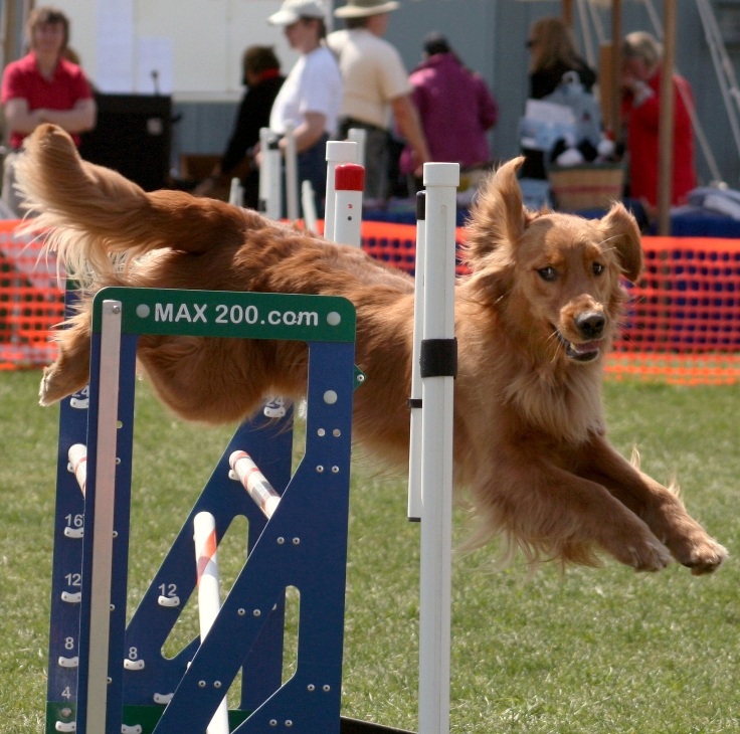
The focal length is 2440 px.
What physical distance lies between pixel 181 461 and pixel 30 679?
522 centimetres

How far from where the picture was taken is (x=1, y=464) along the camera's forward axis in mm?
12344

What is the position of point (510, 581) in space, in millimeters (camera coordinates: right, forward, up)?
(548, 9547, -839)

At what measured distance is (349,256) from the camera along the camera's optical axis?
765cm

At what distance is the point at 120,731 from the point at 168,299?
933 mm

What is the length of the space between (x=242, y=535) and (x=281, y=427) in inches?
133

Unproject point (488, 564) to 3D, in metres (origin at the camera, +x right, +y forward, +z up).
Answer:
(0.41, 8.51, -0.69)

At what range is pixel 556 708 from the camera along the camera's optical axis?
23.7 ft

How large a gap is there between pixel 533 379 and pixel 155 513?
14.1ft

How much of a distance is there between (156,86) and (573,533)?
53.9 feet

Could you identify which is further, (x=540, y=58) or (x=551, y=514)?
(x=540, y=58)

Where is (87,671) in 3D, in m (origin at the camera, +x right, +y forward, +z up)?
(-0.57, 4.96, -0.62)

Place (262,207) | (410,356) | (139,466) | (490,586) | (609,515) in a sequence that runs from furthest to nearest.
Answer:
1. (262,207)
2. (139,466)
3. (490,586)
4. (410,356)
5. (609,515)

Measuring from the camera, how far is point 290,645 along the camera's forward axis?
8.32 meters

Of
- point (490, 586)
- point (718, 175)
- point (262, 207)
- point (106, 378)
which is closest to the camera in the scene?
point (106, 378)

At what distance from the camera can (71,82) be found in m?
17.4

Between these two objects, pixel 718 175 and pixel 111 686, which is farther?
pixel 718 175

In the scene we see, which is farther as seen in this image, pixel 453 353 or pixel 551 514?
pixel 551 514

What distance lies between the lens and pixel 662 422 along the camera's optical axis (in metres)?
14.7

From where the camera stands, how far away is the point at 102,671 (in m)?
4.97

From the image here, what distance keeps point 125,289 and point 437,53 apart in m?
14.9

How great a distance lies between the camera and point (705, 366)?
1781cm

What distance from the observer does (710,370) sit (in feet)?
57.7
